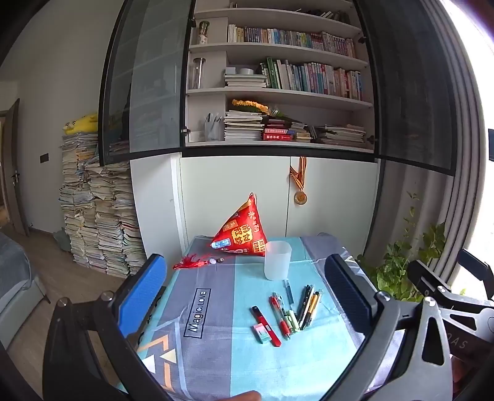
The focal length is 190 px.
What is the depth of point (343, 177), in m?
0.873
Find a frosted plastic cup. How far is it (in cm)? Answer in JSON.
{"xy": [278, 269], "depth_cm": 48.2}
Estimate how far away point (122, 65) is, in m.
0.329
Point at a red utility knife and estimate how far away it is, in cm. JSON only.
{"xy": [261, 319], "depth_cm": 35.3}
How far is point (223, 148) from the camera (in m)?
0.849
